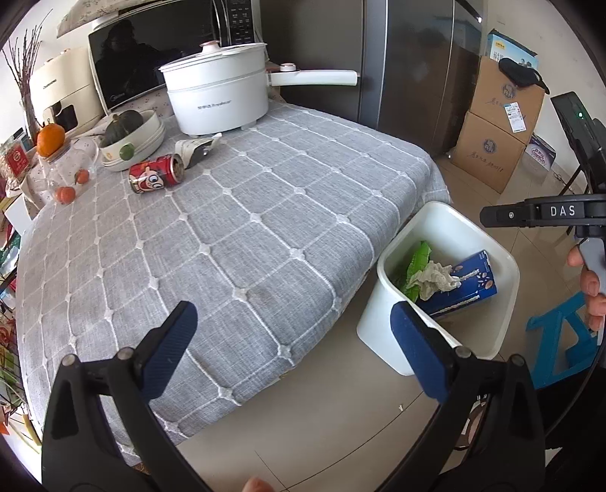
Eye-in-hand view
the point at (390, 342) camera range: 13.8 inches
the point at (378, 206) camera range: 10.8 inches
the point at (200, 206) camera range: 11.6 inches
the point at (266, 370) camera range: 7.5 inches
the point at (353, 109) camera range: 22.6 inches
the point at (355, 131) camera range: 16.2 inches
